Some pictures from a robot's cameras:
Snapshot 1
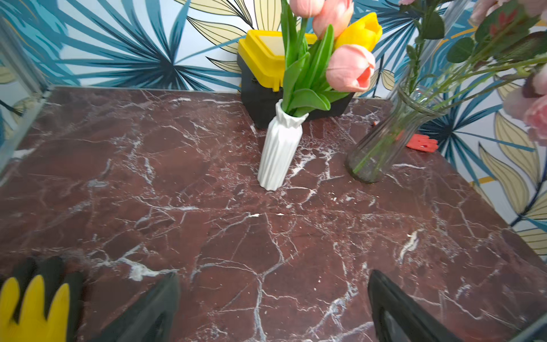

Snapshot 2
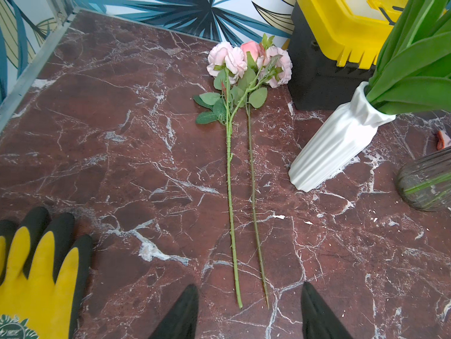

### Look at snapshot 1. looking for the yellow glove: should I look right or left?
Left

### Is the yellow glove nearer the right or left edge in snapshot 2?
Left

